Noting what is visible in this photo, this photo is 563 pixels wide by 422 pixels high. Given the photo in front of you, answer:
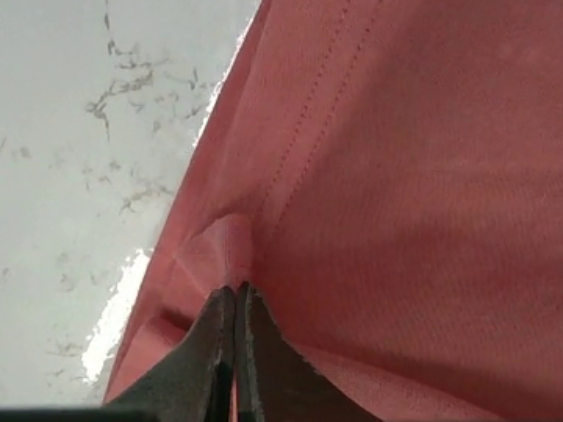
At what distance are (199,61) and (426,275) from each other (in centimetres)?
8.1

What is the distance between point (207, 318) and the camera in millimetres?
121

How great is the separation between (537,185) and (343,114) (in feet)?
0.158

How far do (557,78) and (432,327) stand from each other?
7.0cm

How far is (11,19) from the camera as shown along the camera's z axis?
0.531 feet

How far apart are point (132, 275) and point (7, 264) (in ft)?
0.156

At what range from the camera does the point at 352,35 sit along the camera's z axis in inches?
5.61

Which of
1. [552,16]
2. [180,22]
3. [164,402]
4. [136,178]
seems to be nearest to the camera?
[164,402]

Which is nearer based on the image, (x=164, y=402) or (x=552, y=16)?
(x=164, y=402)

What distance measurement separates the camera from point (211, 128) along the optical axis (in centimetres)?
16.3

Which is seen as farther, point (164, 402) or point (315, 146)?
point (315, 146)

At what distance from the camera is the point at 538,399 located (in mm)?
168

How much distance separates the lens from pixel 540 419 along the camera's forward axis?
0.170m

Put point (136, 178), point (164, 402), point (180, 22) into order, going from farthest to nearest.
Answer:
1. point (136, 178)
2. point (180, 22)
3. point (164, 402)

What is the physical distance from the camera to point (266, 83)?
0.153 metres

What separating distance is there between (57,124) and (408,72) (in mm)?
99

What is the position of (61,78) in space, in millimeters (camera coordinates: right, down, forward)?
(-61, -37, 167)

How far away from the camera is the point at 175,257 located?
0.181 meters

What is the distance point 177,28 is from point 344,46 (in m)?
0.042

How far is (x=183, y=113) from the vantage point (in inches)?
6.44

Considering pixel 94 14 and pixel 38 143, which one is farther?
pixel 38 143

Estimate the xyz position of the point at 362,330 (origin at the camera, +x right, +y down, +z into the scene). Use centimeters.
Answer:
(2.2, 3.3, 17.2)

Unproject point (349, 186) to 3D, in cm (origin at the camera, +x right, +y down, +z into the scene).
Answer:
(1.7, -0.6, 15.7)
